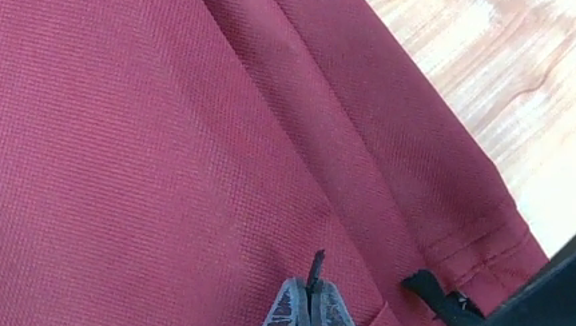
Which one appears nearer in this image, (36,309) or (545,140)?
(36,309)

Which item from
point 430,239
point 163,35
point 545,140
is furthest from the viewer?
point 545,140

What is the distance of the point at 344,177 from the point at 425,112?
0.134 feet

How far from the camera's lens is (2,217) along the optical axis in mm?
150

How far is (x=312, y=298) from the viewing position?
0.128 m

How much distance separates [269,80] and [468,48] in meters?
0.148

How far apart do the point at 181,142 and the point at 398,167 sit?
0.085 m

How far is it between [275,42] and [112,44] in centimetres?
4.9

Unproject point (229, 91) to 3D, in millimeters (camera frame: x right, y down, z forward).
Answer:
(-17, -20, 170)

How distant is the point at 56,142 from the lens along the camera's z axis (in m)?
0.155

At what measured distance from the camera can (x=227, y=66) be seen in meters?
0.172

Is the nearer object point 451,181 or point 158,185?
point 158,185

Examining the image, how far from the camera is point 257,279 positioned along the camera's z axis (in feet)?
0.511

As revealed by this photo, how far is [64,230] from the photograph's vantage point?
152 mm

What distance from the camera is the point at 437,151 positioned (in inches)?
8.23

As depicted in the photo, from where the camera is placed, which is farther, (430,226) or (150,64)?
(430,226)

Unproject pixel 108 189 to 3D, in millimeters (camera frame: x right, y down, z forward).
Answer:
(-47, 7, 155)

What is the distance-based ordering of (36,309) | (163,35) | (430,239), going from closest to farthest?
(36,309) → (163,35) → (430,239)

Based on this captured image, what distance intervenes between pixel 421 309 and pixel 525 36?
0.561 ft

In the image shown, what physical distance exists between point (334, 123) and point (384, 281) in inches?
2.17

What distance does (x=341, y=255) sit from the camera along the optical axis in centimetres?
16.6

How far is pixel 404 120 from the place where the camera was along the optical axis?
8.14 inches

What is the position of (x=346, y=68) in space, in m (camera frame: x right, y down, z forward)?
(0.021, -0.032, 0.204)
